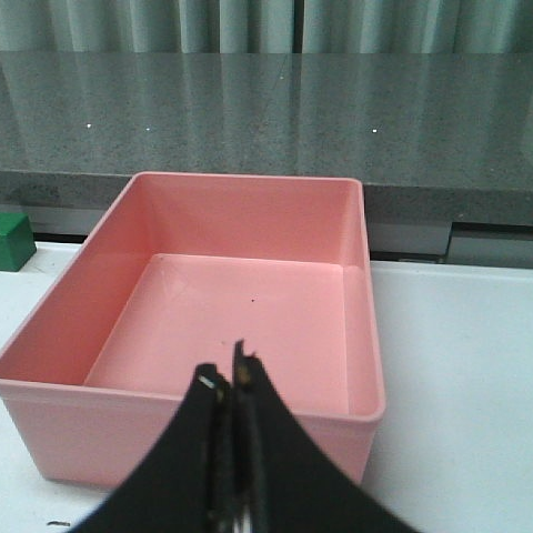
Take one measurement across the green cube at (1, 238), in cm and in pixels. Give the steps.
Actual size: about 6.7 cm
Opposite edges: (1, 212), (1, 270)
Size in the image = 270 - 212 = 58 px
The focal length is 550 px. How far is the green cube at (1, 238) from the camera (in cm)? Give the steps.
Depth = focal length * actual size / size in the image = 550 * 6.7 / 58 = 63.5 cm
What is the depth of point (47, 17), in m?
1.21
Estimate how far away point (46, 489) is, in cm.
38.3
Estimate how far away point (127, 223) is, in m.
0.55
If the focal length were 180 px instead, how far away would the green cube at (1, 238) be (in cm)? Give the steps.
Depth = focal length * actual size / size in the image = 180 * 6.7 / 58 = 20.8 cm
